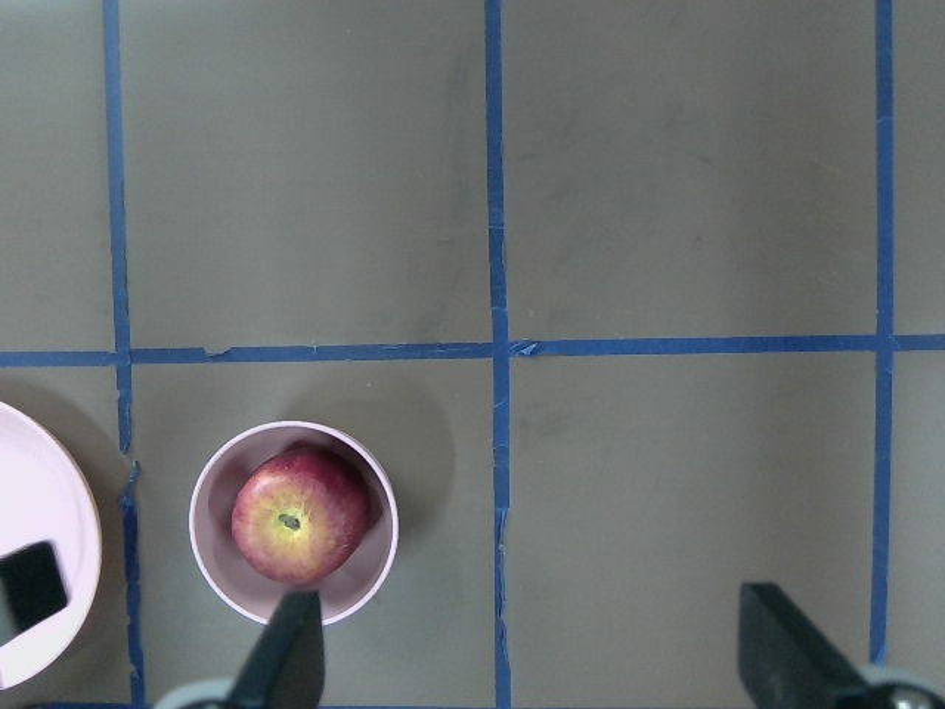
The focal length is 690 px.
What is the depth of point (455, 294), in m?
0.428
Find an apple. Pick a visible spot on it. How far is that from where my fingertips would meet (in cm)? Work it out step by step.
Where the fingertips would meet: pixel (526, 603), depth: about 16.0 cm
Apple: pixel (300, 510), depth: about 37.2 cm
Forward = object depth - fingertip depth = 37.2 - 16.0 = 21.2 cm
Right of the fingertips: about -10.7 cm
Down from the fingertips: about 2.5 cm
Straight-line distance = sqrt(forward^2 + right^2 + down^2) = sqrt(21.2^2 + (-10.7)^2 + 2.5^2) = 23.9 cm
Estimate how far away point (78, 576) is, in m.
0.436
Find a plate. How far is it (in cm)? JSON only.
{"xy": [47, 502], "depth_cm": 44.3}
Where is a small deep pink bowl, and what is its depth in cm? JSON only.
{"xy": [349, 587], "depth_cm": 40.5}
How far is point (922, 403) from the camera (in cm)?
41.8
